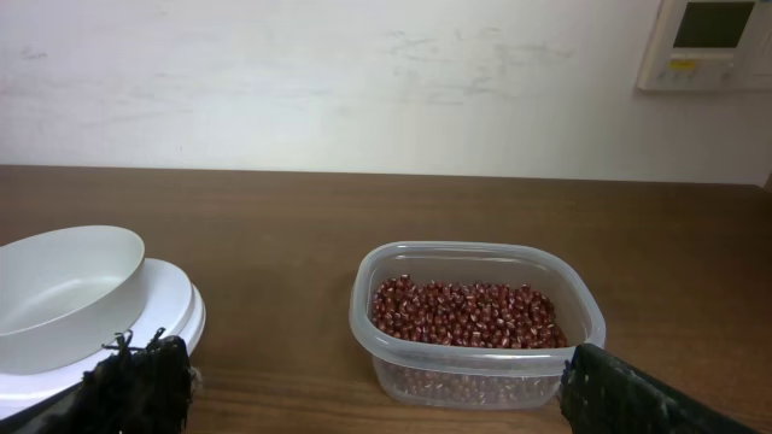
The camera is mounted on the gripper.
Question: Test item: indicate whether the bowl at pixel column 74, row 294 is located left or right of the gripper.
Answer: left

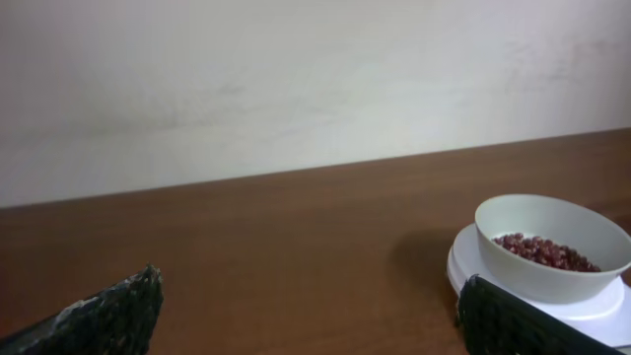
Question: Test item: indicate whether the scale at pixel column 598, row 316 is located left or right of the gripper.
Answer: right

